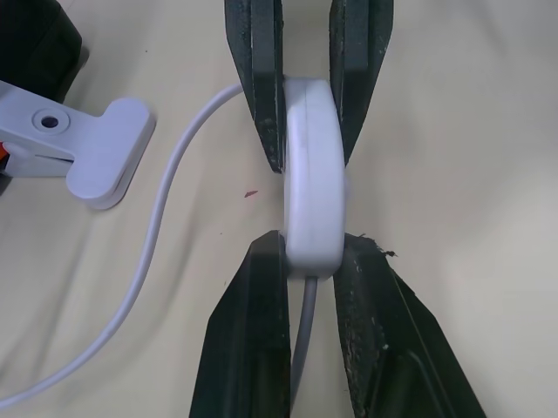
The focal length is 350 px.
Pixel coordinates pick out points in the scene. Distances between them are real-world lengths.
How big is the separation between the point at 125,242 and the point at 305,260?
0.442ft

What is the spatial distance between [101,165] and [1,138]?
5.5cm

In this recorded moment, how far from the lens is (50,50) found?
22.9 centimetres

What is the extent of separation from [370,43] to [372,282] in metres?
0.061

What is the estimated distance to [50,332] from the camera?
16.6 centimetres

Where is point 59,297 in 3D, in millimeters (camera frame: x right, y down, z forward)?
(-112, 45, 174)

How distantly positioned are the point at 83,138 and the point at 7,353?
117mm

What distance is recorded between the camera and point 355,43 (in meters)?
0.087

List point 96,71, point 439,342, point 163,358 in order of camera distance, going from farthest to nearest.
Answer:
point 96,71, point 163,358, point 439,342

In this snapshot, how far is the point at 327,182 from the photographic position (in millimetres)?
79

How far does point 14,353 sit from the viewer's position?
165 mm

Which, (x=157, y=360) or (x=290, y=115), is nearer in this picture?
(x=290, y=115)

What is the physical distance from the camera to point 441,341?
6.2cm

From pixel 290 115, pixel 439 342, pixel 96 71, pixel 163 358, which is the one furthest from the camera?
pixel 96 71

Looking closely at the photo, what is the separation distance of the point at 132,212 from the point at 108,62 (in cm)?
14.1

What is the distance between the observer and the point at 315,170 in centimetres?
8.0

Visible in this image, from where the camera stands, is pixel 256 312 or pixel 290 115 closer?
pixel 256 312

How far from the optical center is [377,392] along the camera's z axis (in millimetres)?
63

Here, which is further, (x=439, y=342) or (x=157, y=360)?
(x=157, y=360)

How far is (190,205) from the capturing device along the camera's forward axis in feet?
0.590

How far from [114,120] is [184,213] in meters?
0.077

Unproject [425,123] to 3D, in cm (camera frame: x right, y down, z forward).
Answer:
(7.1, -4.3, 16.6)

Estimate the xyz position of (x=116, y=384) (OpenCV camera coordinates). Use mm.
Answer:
(-69, 74, 144)
